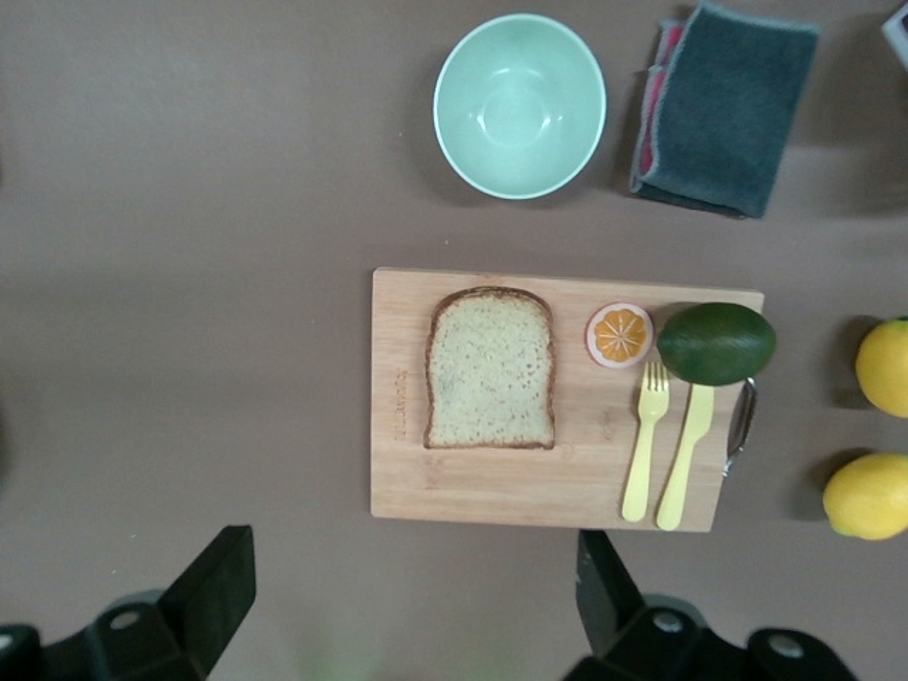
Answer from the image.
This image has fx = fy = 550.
What is the current distance between the fingertips and the wooden cutting board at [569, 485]?
A: 377 millimeters
B: 609 millimeters
A
How far is the orange slice from the end effector fingertips?
A: 568 millimeters
B: 204 millimeters
C: 340 millimeters
C
Would a move to the left bring the gripper in line with the yellow fork at [654, 389]?
A: No
B: Yes
A
How far in front of the end effector tip, along its axis, is the yellow fork at [654, 389]?
A: 308 millimeters
B: 433 millimeters
A
